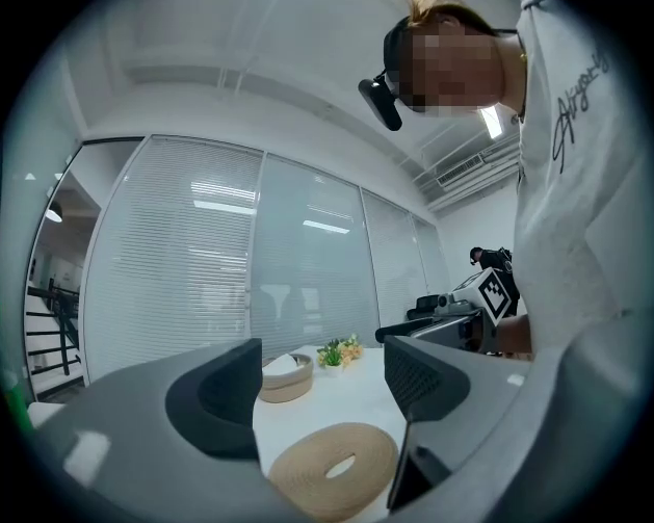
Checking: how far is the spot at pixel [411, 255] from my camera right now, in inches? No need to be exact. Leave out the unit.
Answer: 76
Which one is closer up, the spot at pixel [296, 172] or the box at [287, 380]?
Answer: box at [287, 380]
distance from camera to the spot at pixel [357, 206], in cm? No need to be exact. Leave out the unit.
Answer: 160
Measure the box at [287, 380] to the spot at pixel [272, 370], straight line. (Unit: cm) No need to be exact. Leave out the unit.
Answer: 7
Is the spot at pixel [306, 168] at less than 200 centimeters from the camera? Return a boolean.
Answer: true
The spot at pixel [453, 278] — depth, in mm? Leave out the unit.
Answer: 2482
